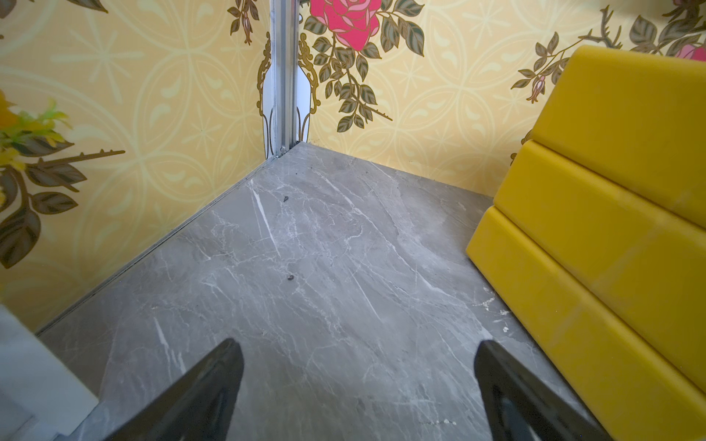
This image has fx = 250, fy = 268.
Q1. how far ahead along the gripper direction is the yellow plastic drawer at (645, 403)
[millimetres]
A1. 37 millimetres

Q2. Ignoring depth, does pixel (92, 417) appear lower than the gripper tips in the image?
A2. yes

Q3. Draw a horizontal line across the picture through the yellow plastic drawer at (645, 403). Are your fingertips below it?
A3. no

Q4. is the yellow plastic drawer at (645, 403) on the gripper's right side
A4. yes

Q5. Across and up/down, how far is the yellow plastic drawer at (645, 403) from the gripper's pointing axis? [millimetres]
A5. right by 208 millimetres / down by 104 millimetres

